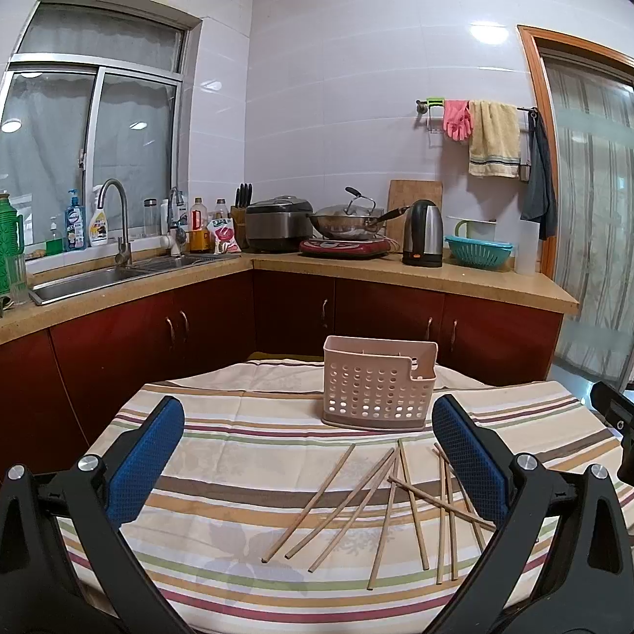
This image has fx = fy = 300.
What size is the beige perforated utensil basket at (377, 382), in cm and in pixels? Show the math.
Actual size ≈ 15.9 cm
Edge pixels: (375, 430), (381, 339)
Apparent size = √((381 − 375)² + (430 − 339)²) = 91 px
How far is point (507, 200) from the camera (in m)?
1.06
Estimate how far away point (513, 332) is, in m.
0.73
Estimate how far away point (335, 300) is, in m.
1.01
